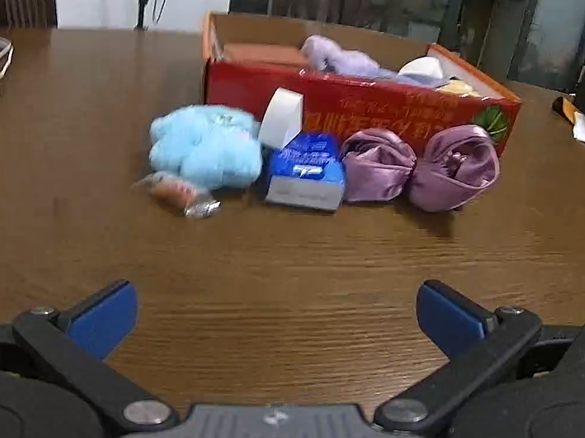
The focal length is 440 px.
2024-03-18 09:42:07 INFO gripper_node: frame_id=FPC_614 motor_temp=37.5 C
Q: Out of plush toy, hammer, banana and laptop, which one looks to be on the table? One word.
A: Plush
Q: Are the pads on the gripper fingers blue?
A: Yes, both are blue.
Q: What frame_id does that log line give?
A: The frame_id in the log line is FPC_614.
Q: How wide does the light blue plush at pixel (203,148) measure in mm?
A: 80
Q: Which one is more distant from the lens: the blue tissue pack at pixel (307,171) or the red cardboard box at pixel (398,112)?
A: red cardboard box
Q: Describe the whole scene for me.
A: A brown wooden table has an open red cardboard box at the back with assorted items inside. In front of it sit a fluffy light blue item, a small blue and white pack, two shiny mauve fabric bundles and a small clear-wrapped item. Two gripper fingers with blue pads are open at the bottom of the view.
